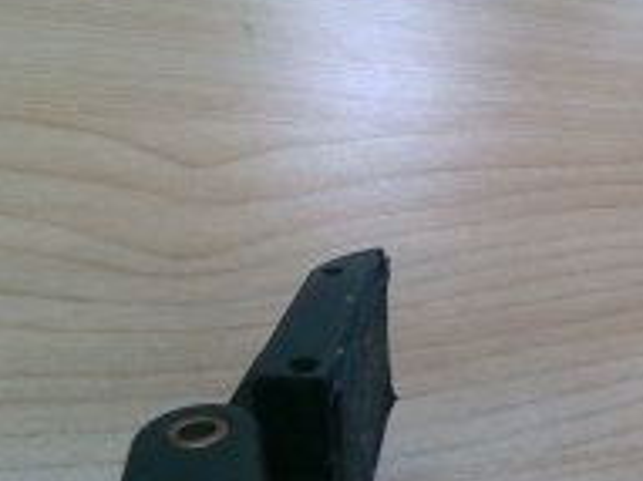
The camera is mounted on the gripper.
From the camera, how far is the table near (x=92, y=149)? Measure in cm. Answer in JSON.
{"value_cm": 15.8}

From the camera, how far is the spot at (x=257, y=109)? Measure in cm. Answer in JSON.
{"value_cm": 17.3}

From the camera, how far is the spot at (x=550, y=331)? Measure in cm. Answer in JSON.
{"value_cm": 13.9}

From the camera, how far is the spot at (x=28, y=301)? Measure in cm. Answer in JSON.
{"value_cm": 13.1}

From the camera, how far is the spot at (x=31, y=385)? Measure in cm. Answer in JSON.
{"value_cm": 12.1}

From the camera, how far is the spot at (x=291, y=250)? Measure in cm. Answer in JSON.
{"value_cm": 14.5}

